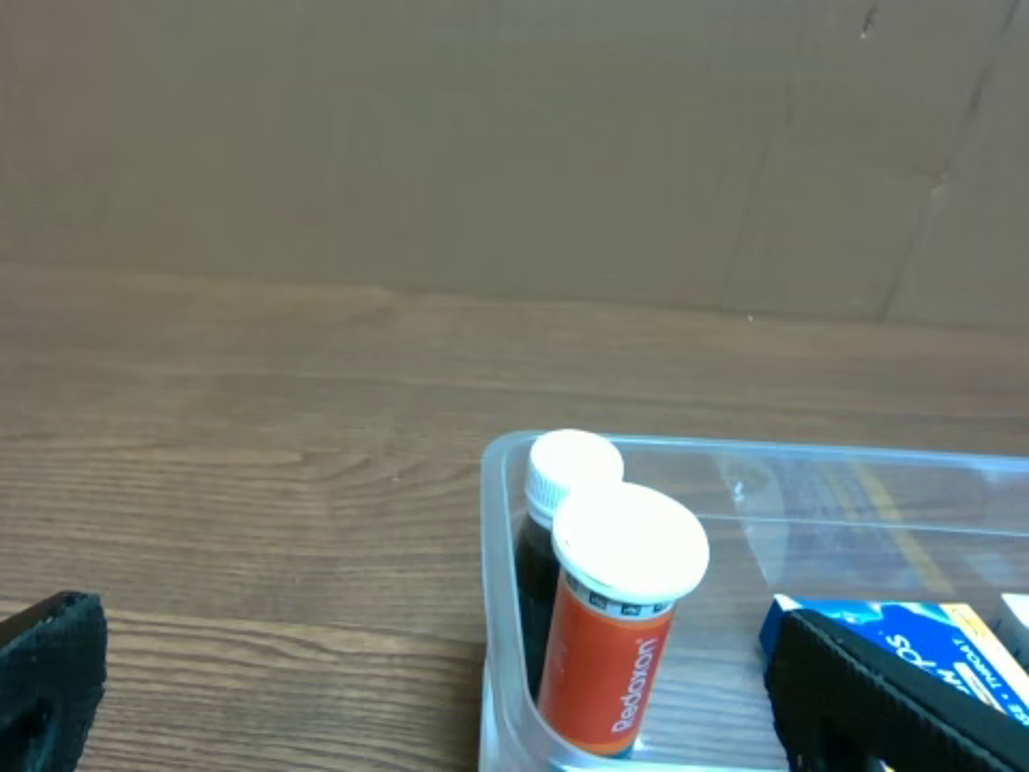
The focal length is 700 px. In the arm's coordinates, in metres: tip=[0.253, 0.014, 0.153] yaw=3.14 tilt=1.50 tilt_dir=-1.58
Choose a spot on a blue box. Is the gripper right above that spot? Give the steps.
Blue box: pixel (948, 657)
Spot straight below the gripper: below the image
Error right in the image ~ 0.202 m
Error up in the image ~ 0.107 m
Image right, in the arm's axes = (cos(yaw), sin(yaw)) = (cos(3.14), sin(3.14)) = (-1.000, 0.002)
Image up, in the arm's axes = (-sin(yaw), cos(yaw)) = (-0.002, -1.000)
Move = error right * image right + error up * image up = 0.202 * (-1.000, 0.002) + 0.107 * (-0.002, -1.000) = (-0.202, -0.107) m
New position = tip + move = (0.253, 0.014) + (-0.202, -0.107) = (0.051, -0.093) m
Distance to move = sqrt((-0.202)**2 + (-0.107)**2) = 0.229 m
Lined up (within 0.02 m)? 0.229 >= 0.02, so no
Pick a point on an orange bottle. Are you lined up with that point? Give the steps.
Orange bottle: pixel (614, 622)
Spot straight below the gripper: below the image
Error right in the image ~ 0.041 m
Error up in the image ~ 0.037 m
Image right, in the arm's axes = (cos(yaw), sin(yaw)) = (cos(3.14), sin(3.14)) = (-1.000, 0.002)
Image up, in the arm's axes = (-sin(yaw), cos(yaw)) = (-0.002, -1.000)
Move = error right * image right + error up * image up = 0.041 * (-1.000, 0.002) + 0.037 * (-0.002, -1.000) = (-0.041, -0.037) m
New position = tip + move = (0.253, 0.014) + (-0.041, -0.037) = (0.212, -0.023) m
Distance to move = sqrt((-0.041)**2 + (-0.037)**2) = 0.055 m
Lined up (within 0.02 m)? 0.055 >= 0.02, so no
